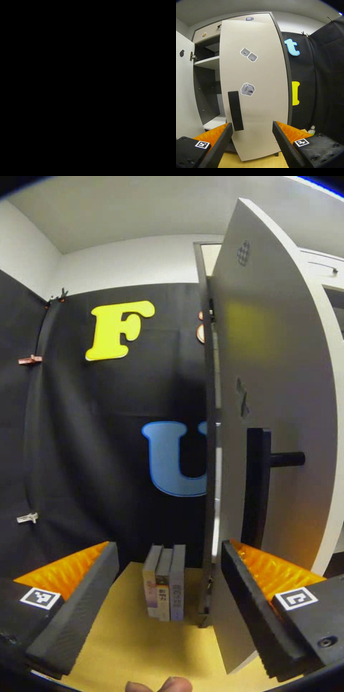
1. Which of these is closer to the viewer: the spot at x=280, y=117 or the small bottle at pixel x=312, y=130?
The spot at x=280, y=117.
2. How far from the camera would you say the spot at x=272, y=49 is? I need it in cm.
33.9 centimeters.
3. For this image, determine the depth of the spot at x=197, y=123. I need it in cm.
34.0 centimeters.
